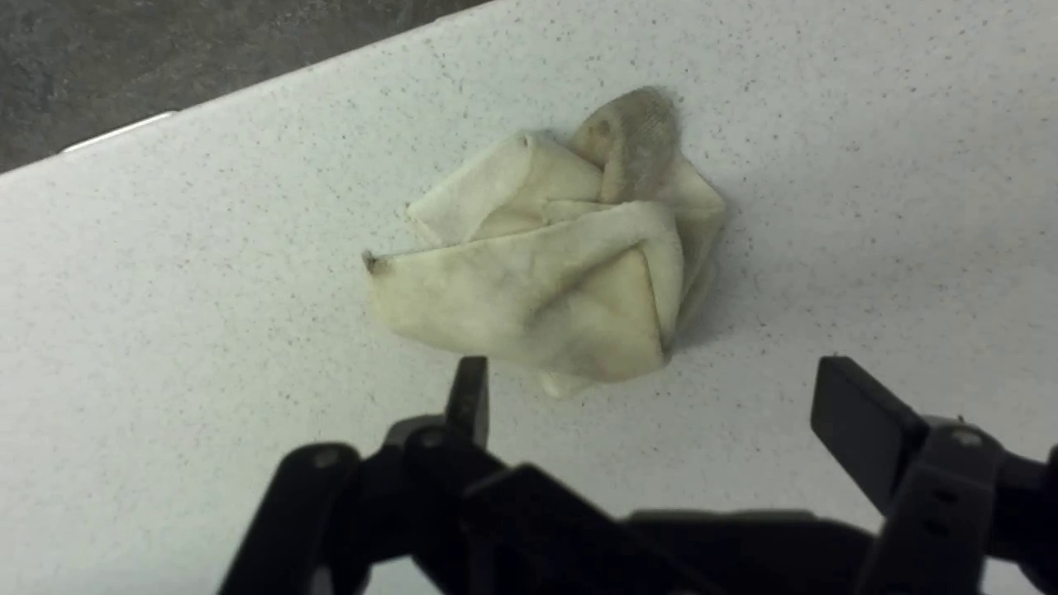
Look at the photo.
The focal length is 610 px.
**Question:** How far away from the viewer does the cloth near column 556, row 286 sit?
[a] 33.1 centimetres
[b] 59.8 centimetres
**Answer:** a

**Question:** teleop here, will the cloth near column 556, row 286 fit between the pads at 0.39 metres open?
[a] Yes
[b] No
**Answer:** a

